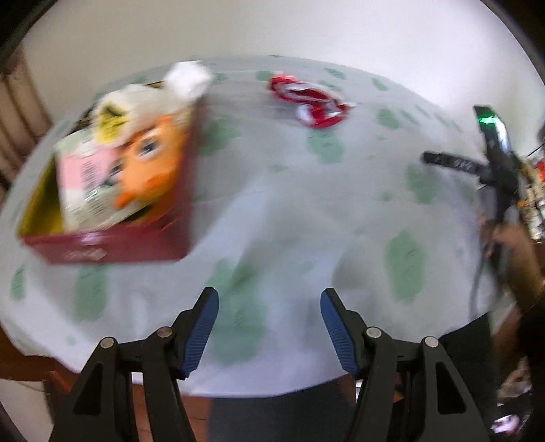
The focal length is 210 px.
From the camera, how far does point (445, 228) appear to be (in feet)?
0.60

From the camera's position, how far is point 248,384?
0.11m

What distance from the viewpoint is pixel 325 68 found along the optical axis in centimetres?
36.7

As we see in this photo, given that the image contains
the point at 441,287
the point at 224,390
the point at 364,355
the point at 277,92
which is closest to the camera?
the point at 364,355

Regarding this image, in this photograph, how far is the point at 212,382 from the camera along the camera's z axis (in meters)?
0.10

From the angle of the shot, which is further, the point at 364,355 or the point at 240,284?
the point at 240,284

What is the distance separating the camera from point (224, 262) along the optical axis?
0.475 ft

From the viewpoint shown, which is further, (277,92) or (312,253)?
(277,92)

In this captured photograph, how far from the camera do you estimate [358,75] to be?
37.2 cm

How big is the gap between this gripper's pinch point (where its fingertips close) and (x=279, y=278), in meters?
0.01

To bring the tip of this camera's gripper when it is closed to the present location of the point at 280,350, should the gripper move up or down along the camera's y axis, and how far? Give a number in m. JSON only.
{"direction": "down", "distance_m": 0.038}

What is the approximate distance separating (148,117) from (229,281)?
0.481 feet

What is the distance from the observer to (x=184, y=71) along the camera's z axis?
14.1 cm

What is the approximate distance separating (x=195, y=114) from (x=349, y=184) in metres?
0.16

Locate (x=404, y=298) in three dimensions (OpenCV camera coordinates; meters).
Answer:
(0.111, 0.053, 0.141)

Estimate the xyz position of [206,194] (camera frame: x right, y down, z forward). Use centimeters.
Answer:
(-5.4, -3.5, 17.3)

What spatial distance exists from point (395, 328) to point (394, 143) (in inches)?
9.88

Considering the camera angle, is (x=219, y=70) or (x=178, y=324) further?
(x=219, y=70)

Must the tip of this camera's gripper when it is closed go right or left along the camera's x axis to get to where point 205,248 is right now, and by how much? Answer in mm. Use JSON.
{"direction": "left", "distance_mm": 46}

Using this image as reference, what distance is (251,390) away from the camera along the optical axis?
105 millimetres

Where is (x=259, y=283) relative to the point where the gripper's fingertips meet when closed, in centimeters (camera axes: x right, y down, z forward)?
(-0.6, -0.2, 0.8)

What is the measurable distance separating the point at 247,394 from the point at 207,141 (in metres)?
0.23

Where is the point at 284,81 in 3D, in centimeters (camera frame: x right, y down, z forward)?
(2.0, -19.8, 21.6)

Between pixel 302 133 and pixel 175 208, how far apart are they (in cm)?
17.9

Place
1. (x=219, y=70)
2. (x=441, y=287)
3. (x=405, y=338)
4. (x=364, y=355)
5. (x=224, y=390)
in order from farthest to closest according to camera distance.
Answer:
(x=219, y=70) > (x=441, y=287) > (x=405, y=338) > (x=224, y=390) > (x=364, y=355)

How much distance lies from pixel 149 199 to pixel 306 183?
0.13m

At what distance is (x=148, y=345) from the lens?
6.2 centimetres
